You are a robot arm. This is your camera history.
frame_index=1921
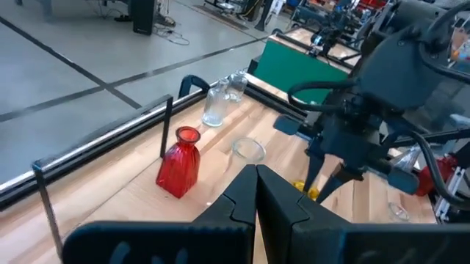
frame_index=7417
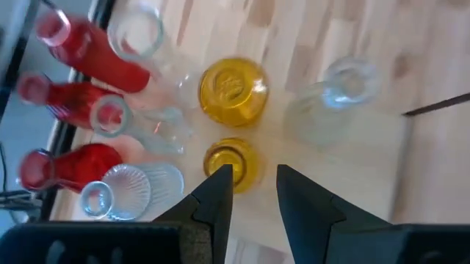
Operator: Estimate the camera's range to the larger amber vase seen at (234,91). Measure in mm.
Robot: ~218 mm
